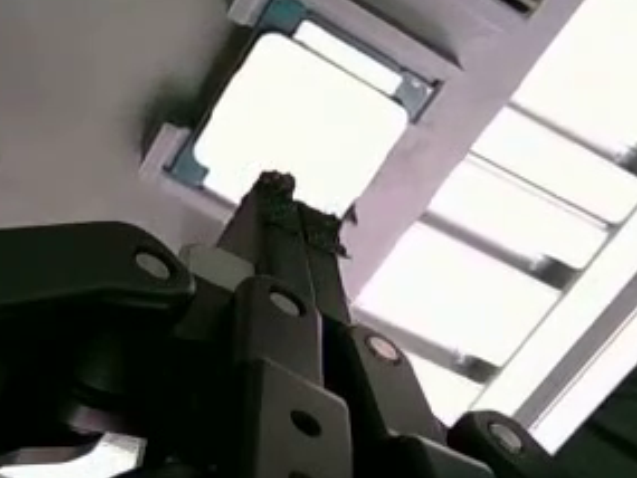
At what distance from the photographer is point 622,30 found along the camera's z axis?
0.239 m

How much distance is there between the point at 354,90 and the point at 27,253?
0.424 ft

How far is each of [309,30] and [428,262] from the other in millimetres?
86

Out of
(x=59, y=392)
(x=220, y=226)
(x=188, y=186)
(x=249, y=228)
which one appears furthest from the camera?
(x=220, y=226)

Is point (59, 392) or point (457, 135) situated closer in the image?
point (59, 392)

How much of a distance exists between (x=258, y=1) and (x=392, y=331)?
4.53 inches

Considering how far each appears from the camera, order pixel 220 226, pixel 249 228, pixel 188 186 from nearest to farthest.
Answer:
pixel 249 228
pixel 188 186
pixel 220 226

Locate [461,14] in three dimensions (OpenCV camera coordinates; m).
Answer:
(0.034, -0.054, 0.226)

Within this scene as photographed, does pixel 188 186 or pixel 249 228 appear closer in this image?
pixel 249 228

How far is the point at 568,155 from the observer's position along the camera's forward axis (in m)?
0.255

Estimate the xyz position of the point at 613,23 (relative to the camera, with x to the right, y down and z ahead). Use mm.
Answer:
(74, -54, 238)

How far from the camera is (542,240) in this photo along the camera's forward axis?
0.268m

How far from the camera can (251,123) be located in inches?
8.68

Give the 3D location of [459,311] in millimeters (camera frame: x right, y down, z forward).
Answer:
(42, 23, 277)

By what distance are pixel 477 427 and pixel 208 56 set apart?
0.138 metres

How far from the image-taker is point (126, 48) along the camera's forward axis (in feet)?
0.738

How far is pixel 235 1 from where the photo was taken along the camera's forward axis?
210 millimetres

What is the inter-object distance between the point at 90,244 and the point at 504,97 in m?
0.153

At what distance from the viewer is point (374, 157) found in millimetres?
226

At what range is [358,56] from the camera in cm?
21.6

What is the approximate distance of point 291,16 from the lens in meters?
0.212

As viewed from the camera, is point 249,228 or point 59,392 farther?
point 249,228
